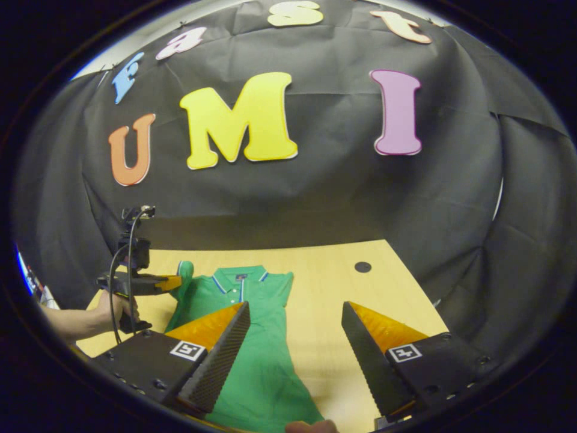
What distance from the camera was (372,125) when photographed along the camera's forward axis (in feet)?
1.406

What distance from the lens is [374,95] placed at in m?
0.386

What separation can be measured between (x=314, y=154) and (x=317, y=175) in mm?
66

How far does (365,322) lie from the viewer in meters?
0.098

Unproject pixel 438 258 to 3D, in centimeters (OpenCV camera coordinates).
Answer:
(54.8, 17.3, 52.8)

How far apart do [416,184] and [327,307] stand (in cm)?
49.3

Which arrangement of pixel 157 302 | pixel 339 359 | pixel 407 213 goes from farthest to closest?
pixel 407 213, pixel 157 302, pixel 339 359

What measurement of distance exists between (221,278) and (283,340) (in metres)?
0.296

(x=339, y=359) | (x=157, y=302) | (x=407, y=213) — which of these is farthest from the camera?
(x=407, y=213)

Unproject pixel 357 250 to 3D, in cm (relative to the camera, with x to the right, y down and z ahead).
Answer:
(24.5, 13.7, 64.2)

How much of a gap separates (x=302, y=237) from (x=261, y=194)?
0.226 meters

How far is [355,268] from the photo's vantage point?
55.5cm

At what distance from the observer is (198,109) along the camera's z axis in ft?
1.496

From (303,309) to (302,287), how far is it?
0.083 metres

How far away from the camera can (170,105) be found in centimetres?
44.8

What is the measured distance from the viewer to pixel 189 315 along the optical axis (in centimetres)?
39.4

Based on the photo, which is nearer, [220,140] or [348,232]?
[220,140]

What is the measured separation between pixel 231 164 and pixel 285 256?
0.386m

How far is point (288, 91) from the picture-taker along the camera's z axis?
1.375ft

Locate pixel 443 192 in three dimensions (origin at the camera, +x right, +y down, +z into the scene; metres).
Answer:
(0.517, -0.096, 0.485)

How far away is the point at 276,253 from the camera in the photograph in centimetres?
67.0

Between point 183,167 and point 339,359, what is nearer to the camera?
point 339,359

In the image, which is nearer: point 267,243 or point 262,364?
point 262,364
